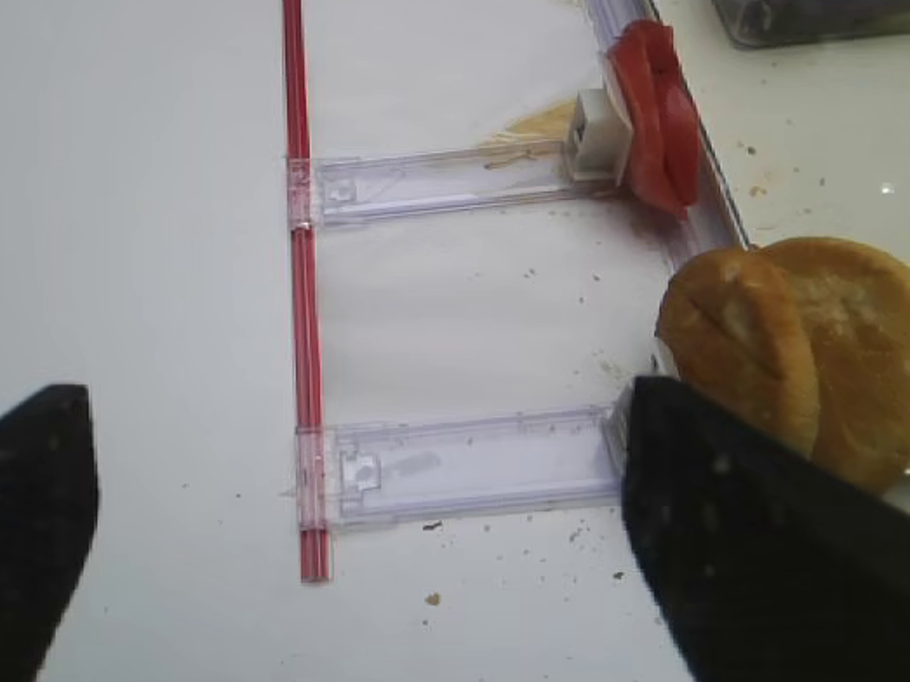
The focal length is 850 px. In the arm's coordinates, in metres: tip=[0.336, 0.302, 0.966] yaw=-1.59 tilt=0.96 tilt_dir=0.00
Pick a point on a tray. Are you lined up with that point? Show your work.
Tray: pixel (815, 127)
Going straight down, the gripper lands at: (380, 661)
Offset right in the picture: about 0.211 m
Offset up in the picture: about 0.222 m
Picture right, in the arm's axes = (cos(yaw), sin(yaw)) = (cos(-1.59), sin(-1.59)) = (-0.019, -1.000)
Picture up, in the arm's axes = (-sin(yaw), cos(yaw)) = (1.000, -0.019)
Move = offset right * picture right + offset up * picture up = 0.211 * (-0.019, -1.000) + 0.222 * (1.000, -0.019) = (0.218, -0.215) m
Target = tip + move = (0.336, 0.302) + (0.218, -0.215) = (0.554, 0.087) m
Distance to move = sqrt(0.218^2 + (-0.215)^2) = 0.306 m
Lined up (within 0.02 m)? 0.306 >= 0.02, so no
